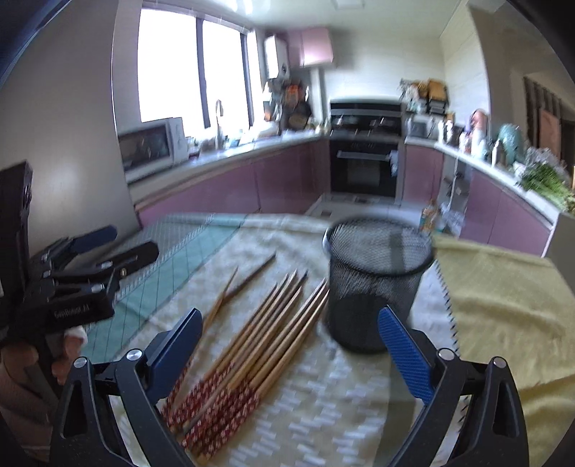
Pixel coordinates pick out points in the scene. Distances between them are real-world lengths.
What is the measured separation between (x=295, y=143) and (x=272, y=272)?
1603 mm

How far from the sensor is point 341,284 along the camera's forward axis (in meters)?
0.159

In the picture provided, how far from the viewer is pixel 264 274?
28.8 centimetres

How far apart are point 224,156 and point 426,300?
3.266 ft

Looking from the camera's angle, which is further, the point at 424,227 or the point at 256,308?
the point at 424,227

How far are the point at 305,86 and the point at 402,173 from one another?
166.9 cm

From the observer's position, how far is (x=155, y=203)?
625 mm

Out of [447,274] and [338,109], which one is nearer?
[447,274]

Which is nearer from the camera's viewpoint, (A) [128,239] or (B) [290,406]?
(B) [290,406]

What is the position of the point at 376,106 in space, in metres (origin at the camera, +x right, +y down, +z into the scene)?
(1.026, -1.679, 2.054)

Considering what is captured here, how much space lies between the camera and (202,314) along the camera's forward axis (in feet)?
0.767

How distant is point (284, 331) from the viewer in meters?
0.204

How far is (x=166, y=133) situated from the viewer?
2.542 feet

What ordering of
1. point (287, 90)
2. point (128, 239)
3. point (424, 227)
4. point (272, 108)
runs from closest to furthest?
point (128, 239), point (424, 227), point (272, 108), point (287, 90)

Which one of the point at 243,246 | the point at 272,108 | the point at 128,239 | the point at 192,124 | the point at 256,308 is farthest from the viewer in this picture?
the point at 272,108

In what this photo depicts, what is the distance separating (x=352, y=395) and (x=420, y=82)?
9.926ft

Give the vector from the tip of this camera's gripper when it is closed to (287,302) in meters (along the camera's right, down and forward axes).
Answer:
(-0.003, 0.023, 0.111)

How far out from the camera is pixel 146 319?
0.223 m

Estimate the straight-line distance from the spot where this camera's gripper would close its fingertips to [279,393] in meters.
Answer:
0.085

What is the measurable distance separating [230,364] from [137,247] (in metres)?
0.126

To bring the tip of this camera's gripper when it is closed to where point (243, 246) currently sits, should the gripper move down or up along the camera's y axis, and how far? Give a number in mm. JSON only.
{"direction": "up", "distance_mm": 40}

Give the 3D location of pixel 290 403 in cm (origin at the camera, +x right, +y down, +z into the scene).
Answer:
(0.1, 12.2, 14.3)

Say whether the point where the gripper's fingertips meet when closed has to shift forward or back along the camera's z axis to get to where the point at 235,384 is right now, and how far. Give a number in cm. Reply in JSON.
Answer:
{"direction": "forward", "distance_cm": 2.2}

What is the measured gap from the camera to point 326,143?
2185 millimetres

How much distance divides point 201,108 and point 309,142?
1.065 m

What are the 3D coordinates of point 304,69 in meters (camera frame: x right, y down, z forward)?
(0.199, -2.318, 2.161)

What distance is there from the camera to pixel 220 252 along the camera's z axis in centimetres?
34.6
